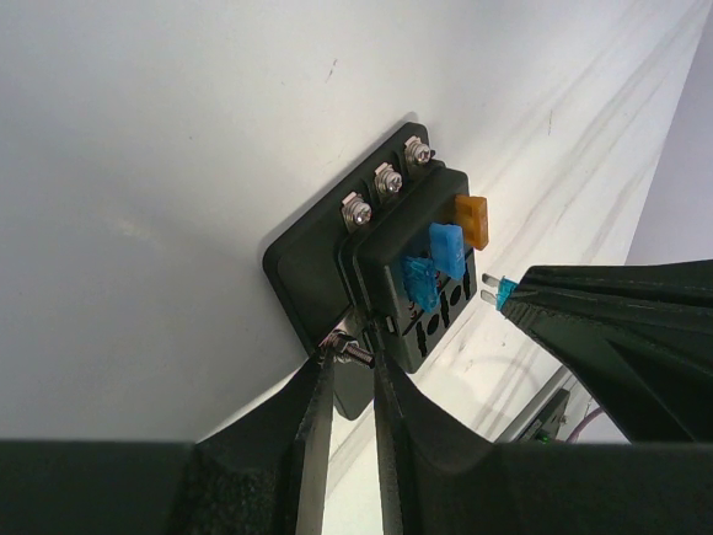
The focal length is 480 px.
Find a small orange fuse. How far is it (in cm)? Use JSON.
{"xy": [471, 208], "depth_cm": 15.1}
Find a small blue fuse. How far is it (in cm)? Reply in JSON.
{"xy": [446, 242], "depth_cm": 14.5}
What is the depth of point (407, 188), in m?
0.15
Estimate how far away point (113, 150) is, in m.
0.09
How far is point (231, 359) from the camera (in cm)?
13.0
